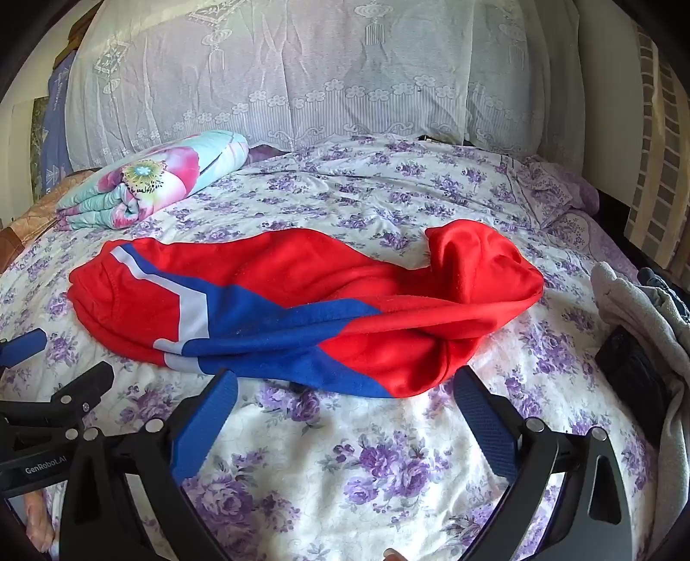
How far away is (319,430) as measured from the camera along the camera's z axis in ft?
0.429

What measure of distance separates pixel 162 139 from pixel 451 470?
100.8 centimetres

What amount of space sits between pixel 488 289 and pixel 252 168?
635 millimetres

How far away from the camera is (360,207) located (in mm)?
422

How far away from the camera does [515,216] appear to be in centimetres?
47.2

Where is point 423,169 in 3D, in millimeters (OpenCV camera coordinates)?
(166, -268, 511)

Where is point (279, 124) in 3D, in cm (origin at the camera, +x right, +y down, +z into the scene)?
(-18.1, -46.0, 59.5)

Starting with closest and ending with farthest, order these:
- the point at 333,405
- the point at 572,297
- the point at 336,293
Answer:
the point at 333,405 < the point at 336,293 < the point at 572,297

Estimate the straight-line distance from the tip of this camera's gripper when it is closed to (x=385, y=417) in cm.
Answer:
4.3

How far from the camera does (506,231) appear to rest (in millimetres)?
414

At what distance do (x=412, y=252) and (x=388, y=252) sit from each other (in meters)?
0.031

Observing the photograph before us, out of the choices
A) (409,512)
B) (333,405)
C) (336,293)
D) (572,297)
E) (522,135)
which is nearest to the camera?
(409,512)

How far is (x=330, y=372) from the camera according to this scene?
15.1cm

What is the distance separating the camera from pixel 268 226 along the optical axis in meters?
0.354

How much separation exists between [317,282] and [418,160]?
0.439 meters

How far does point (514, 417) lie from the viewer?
65 millimetres

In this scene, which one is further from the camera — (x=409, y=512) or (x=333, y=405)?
(x=333, y=405)

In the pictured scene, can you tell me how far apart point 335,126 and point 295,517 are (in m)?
0.715

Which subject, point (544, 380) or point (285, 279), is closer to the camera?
point (544, 380)

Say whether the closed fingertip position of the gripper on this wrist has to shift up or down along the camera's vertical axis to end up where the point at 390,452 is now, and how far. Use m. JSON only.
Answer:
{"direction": "down", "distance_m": 0.048}

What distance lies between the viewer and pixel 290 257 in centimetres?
25.4

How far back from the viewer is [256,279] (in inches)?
9.11

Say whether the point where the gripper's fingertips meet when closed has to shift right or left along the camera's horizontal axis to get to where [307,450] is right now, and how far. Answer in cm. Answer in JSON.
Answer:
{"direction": "left", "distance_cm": 2.1}

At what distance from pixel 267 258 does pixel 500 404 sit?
8.98 inches

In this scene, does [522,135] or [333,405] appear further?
[522,135]

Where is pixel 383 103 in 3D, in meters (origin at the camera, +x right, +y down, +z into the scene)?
(0.088, -0.455, 0.509)

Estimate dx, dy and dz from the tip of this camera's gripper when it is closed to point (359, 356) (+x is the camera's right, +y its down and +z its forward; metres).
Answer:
(0.008, 0.004, 0.041)
